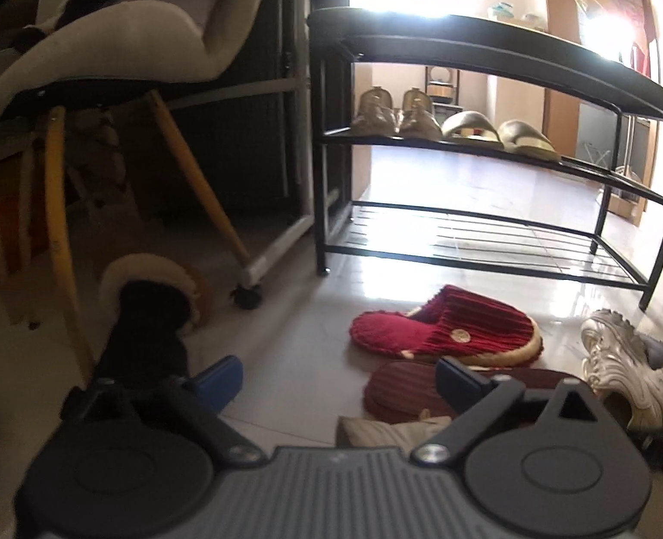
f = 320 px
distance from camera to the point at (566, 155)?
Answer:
208.8 centimetres
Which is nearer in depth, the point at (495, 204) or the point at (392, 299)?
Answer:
the point at (392, 299)
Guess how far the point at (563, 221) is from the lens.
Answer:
101.2 centimetres
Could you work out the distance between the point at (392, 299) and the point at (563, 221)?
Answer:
96.9 centimetres
